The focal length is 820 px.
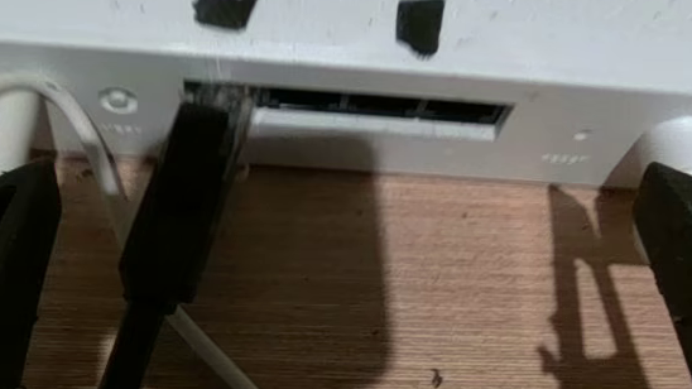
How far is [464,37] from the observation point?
133 mm

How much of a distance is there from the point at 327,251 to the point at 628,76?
6.0cm

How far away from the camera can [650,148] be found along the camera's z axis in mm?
147

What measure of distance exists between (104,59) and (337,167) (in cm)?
5.2

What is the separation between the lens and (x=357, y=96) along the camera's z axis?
5.64 inches

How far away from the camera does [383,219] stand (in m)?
0.158

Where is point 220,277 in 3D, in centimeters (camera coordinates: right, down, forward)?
(-2.4, 1.5, 14.8)

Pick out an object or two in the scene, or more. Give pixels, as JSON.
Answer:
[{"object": "ethernet cable", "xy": [184, 201]}]

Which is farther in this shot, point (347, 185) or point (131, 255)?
point (347, 185)

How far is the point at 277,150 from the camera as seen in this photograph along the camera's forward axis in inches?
6.00

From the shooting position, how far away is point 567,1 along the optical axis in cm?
14.0

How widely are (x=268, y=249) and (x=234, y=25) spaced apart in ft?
0.146

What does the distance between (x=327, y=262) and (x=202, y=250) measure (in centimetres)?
3.8

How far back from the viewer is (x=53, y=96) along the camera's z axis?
130mm

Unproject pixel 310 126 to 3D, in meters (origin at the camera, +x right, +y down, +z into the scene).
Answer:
(-0.007, -0.012, 0.144)

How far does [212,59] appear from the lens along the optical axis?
0.415ft

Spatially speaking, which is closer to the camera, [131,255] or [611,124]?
[131,255]
